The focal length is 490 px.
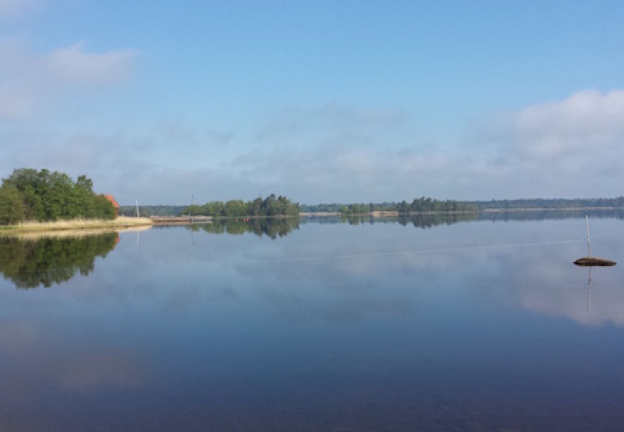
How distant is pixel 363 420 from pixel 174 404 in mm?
3775

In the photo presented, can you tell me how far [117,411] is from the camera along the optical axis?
9.41 meters

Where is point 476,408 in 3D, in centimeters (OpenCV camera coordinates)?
(313, 364, 929)

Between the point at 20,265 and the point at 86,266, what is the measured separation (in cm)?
465

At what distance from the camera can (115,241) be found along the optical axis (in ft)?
201

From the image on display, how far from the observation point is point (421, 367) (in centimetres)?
1177

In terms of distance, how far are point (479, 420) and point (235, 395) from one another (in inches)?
187

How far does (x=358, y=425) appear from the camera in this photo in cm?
854

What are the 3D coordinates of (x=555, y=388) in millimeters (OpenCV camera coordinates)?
(5147, 3636, 10352)

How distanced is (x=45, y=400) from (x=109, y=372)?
6.25ft

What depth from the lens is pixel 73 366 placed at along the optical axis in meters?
12.2

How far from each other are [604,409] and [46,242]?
189 ft

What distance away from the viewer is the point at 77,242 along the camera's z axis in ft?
182

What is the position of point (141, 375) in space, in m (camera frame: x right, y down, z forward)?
(-4.02, 3.76, 11.53)

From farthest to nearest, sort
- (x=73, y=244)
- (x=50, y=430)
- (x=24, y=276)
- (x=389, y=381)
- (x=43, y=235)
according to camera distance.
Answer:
(x=43, y=235) > (x=73, y=244) > (x=24, y=276) > (x=389, y=381) > (x=50, y=430)

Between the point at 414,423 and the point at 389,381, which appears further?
the point at 389,381

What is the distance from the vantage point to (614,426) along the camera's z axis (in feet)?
27.8

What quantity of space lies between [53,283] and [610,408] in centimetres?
2599

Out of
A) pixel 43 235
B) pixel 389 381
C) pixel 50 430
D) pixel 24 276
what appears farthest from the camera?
pixel 43 235

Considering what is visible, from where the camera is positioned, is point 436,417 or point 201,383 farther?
point 201,383

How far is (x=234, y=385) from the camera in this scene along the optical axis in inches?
420

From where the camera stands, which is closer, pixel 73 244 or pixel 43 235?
pixel 73 244

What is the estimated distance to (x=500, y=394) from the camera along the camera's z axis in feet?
32.8
